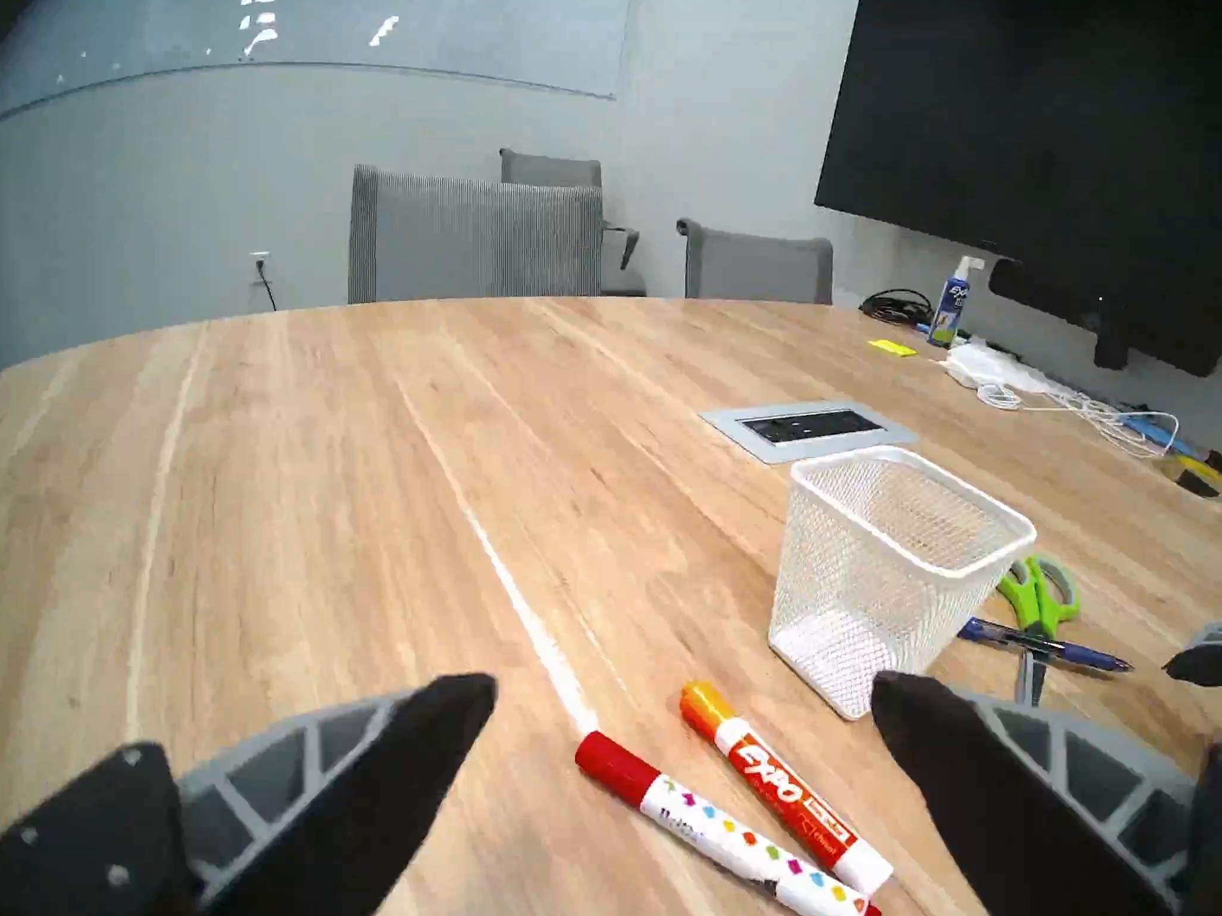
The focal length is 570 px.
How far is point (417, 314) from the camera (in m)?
0.75
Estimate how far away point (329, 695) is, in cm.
25.1
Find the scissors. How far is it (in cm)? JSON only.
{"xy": [1042, 595], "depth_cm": 40.6}
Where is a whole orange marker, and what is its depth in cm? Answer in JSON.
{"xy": [831, 840], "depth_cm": 22.0}
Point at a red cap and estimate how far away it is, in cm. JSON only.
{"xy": [605, 758], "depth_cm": 23.5}
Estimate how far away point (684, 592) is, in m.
0.36
